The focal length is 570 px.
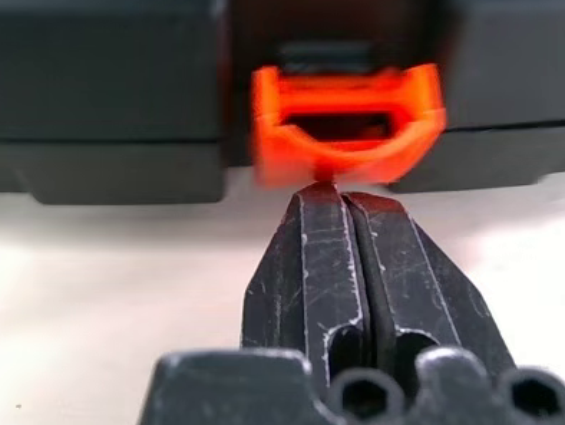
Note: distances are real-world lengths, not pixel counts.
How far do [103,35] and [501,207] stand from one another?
9.6 cm

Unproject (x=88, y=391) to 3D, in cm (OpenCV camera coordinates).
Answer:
(-3.5, 3.2, 10.4)

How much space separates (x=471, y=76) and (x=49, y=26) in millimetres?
66

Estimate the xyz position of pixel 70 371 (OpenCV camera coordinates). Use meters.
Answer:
(-0.038, 0.029, 0.106)

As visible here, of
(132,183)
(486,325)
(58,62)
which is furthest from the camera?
(132,183)

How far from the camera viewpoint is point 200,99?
0.09m

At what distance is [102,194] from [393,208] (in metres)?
0.06

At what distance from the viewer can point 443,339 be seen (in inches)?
2.39

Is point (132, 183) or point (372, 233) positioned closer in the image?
point (372, 233)

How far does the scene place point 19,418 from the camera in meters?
0.10

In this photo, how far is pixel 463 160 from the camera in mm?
119

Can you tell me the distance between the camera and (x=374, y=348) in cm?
6.6

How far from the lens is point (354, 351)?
0.06 metres

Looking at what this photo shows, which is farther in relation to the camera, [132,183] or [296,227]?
[132,183]

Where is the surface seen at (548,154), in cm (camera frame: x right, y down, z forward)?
(5.8, -1.3, 12.2)

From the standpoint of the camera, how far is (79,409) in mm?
102

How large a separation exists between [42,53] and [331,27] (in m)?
0.04

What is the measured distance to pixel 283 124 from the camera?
0.09 metres

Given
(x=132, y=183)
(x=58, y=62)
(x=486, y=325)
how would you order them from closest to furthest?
(x=486, y=325) < (x=58, y=62) < (x=132, y=183)

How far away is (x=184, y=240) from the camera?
121 millimetres

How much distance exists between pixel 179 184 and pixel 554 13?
0.07 meters

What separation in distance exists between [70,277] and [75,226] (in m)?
0.01

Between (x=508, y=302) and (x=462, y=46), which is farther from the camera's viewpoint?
(x=508, y=302)
